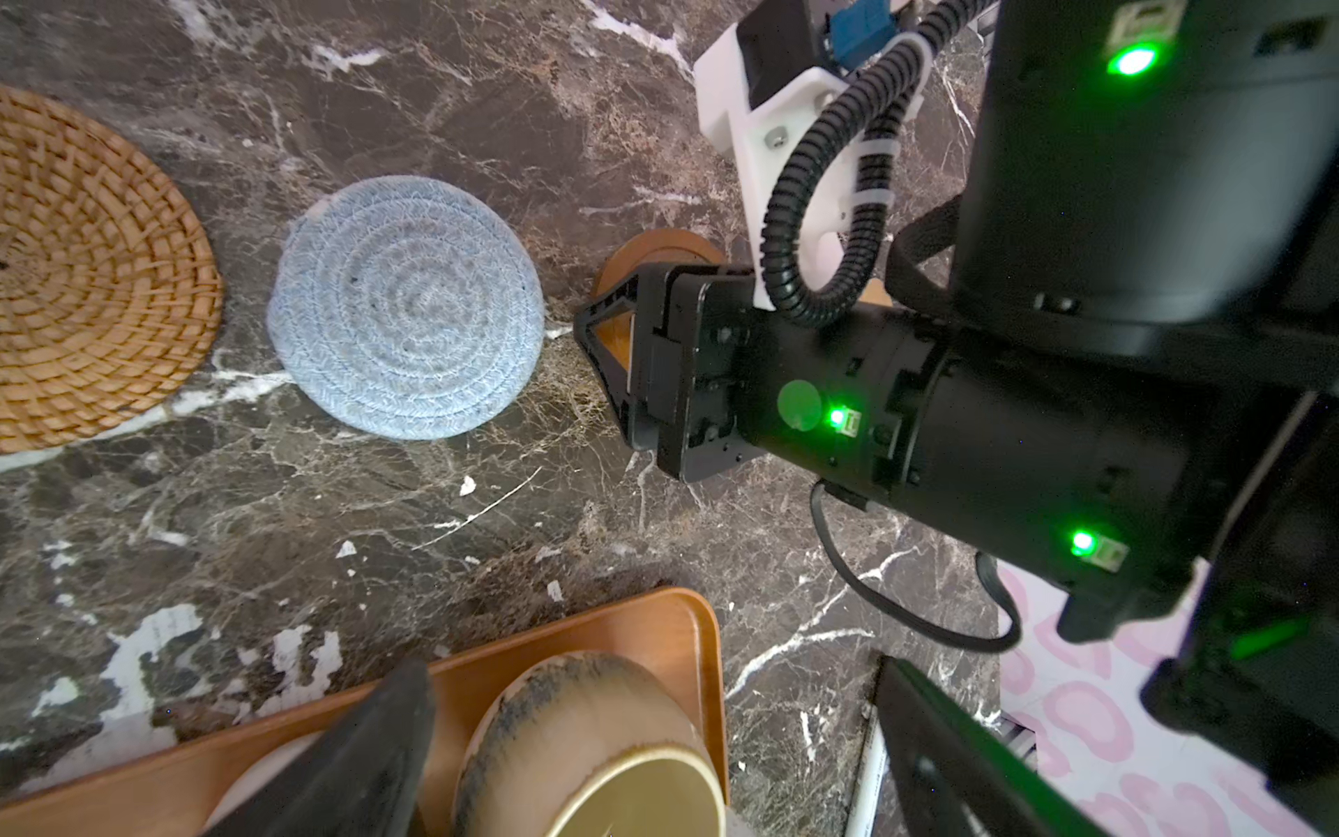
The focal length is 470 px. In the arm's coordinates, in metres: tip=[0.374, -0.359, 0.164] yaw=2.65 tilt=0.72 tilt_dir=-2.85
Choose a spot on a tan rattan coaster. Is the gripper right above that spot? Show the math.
Tan rattan coaster: pixel (109, 277)
Going straight down, the gripper lands at: (476, 540)
Gap right in the picture ≈ -0.119 m
Gap up in the picture ≈ 0.097 m
Picture right, in the arm's axes = (cos(yaw), sin(yaw)) = (cos(2.65), sin(2.65)) = (-0.882, 0.472)
Picture up, in the arm's axes = (-sin(yaw), cos(yaw)) = (-0.472, -0.882)
Move = gap right × picture right + gap up × picture up = -0.119 × (-0.882, 0.472) + 0.097 × (-0.472, -0.882) = (0.059, -0.142) m
New position = tip + move = (0.374, -0.359) + (0.059, -0.142) = (0.433, -0.501) m
Length of the move = √(0.059² + (-0.142)²) = 0.154 m
Lined up (within 0.02 m)? 0.154 ≥ 0.02, so no
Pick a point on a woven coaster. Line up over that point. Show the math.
Woven coaster: pixel (406, 303)
Going straight down, the gripper lands at: (476, 540)
Gap right in the picture ≈ -0.031 m
Gap up in the picture ≈ 0.099 m
Picture right, in the arm's axes = (cos(yaw), sin(yaw)) = (cos(2.65), sin(2.65)) = (-0.882, 0.472)
Picture up, in the arm's axes = (-sin(yaw), cos(yaw)) = (-0.472, -0.882)
Move = gap right × picture right + gap up × picture up = -0.031 × (-0.882, 0.472) + 0.099 × (-0.472, -0.882) = (-0.019, -0.102) m
New position = tip + move = (0.374, -0.359) + (-0.019, -0.102) = (0.355, -0.461) m
Length of the move = √((-0.019)² + (-0.102)²) = 0.104 m
Lined up before the move (within 0.02 m)? 0.104 ≥ 0.02, so no
